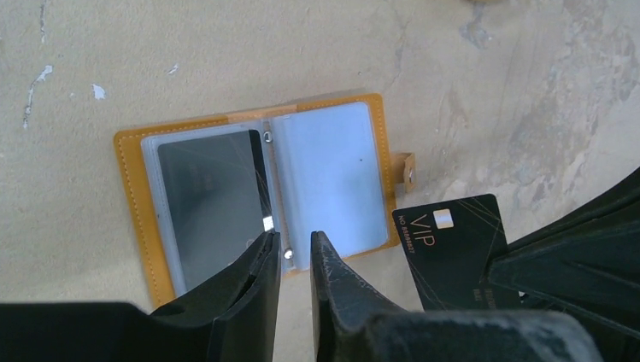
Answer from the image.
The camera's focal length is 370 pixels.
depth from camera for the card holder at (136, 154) 18.0 cm.
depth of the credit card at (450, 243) 20.0 cm.
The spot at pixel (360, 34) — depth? 24.0 cm.
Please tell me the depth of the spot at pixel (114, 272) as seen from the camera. 18.3 cm.
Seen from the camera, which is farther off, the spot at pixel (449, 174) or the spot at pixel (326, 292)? The spot at pixel (449, 174).
